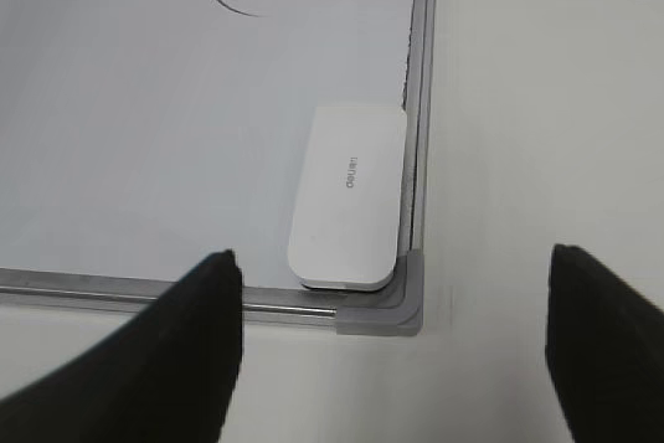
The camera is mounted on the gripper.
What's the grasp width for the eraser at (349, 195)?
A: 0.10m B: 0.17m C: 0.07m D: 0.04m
C
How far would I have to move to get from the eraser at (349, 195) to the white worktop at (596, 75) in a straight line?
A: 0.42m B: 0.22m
B
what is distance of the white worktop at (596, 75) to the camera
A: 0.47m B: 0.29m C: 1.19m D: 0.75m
A
